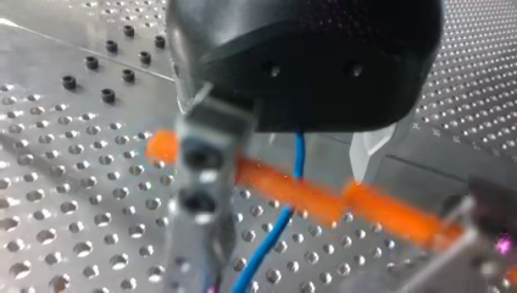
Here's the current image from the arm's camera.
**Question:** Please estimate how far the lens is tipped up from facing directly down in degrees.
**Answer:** 47 degrees

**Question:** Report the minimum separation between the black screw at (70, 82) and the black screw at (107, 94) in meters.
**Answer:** 0.02 metres

